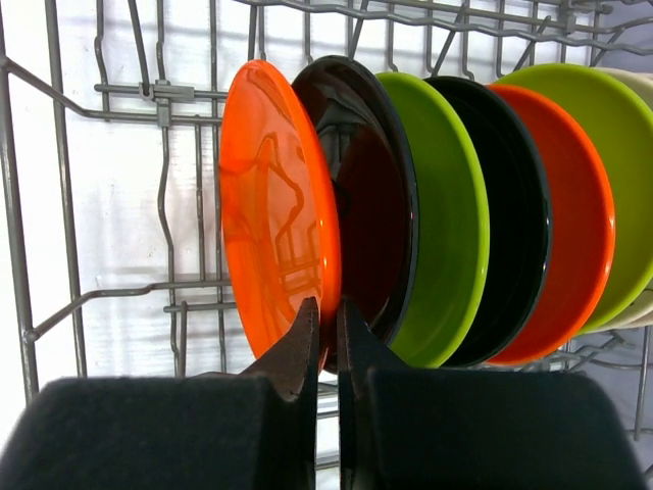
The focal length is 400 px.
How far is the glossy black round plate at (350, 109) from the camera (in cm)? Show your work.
Real span ≈ 10.6 cm
Edges: (336, 56), (400, 322)
Span in pixels = sqrt((400 - 336)^2 + (322 - 56)^2) = 274 px
Depth = focal length * real span / span in pixels = 400 * 10.6 / 274 = 15.5 cm
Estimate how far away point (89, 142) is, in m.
0.23
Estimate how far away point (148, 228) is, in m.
0.24
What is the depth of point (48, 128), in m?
0.22
